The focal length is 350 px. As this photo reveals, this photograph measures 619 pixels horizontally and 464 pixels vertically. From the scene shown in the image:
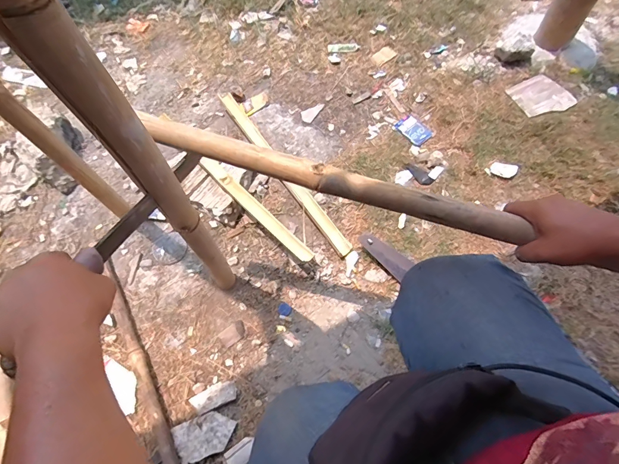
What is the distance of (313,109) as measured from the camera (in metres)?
1.140

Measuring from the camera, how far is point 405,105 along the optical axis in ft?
3.730

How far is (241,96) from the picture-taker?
1.158 metres

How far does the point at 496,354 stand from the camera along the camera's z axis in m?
0.424

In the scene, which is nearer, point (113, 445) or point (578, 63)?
point (113, 445)

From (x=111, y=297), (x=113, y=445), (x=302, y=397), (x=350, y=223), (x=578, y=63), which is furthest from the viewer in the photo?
(x=578, y=63)

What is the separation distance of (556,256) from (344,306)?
0.514 meters

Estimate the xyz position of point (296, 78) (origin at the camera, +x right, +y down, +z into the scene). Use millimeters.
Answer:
(-43, -532, 1217)

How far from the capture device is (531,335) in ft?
1.437

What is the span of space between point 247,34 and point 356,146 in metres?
0.616

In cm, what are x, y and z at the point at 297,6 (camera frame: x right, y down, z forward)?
(-4.4, -83.7, 129.9)

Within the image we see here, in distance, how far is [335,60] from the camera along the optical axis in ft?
4.055

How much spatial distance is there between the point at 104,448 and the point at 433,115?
3.685ft

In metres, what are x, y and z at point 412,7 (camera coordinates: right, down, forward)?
(0.369, -0.805, 1.247)

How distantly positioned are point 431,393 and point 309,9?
1.393m

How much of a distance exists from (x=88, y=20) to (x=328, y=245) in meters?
1.278

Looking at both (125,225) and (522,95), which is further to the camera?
(522,95)

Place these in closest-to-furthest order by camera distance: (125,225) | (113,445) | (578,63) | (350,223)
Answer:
(113,445), (125,225), (350,223), (578,63)

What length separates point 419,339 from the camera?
502 millimetres

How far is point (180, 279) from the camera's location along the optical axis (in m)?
0.926

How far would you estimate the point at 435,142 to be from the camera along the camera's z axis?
3.500ft

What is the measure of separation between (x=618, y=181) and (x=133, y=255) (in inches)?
52.22

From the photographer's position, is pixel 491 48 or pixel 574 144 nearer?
pixel 574 144
